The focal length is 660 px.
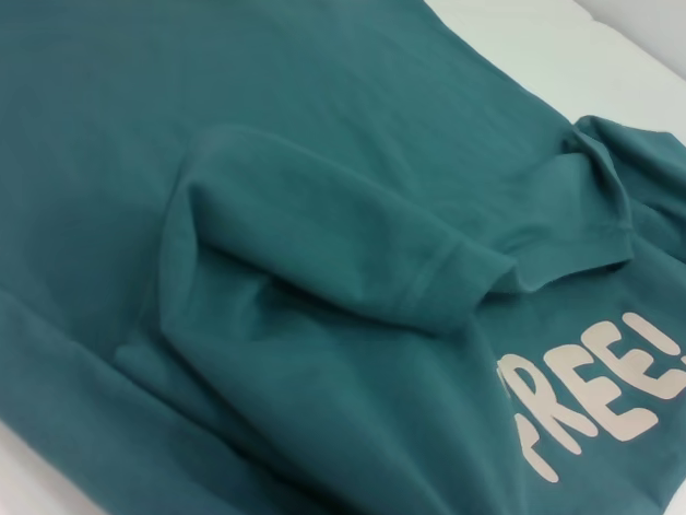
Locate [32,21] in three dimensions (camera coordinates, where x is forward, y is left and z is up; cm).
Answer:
(36.6, 17.0, 13.0)

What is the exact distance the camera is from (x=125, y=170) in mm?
312

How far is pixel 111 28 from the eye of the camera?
0.39m

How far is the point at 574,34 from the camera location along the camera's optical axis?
2.575 ft

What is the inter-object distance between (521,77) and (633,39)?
0.35m

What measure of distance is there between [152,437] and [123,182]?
125mm

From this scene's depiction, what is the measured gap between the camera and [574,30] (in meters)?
0.80

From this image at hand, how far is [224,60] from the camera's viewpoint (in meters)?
0.42

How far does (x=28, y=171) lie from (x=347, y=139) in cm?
18.7

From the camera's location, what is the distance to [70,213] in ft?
0.94

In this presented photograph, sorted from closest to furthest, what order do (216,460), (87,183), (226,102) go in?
(216,460)
(87,183)
(226,102)

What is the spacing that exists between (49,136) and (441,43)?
0.38 metres

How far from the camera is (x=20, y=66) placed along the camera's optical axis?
0.34 metres

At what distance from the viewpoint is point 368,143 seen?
416 millimetres

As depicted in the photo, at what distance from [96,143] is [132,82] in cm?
6.1

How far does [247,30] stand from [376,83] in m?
0.10

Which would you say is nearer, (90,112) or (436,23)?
(90,112)

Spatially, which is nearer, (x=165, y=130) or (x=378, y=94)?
(x=165, y=130)

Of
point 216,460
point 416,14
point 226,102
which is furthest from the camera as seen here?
point 416,14

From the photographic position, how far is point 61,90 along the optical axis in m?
0.34

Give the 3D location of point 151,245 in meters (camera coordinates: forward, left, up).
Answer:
(0.290, 0.084, 0.005)

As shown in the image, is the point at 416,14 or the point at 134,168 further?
the point at 416,14

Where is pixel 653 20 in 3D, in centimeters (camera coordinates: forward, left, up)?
(84.9, -38.9, 29.8)
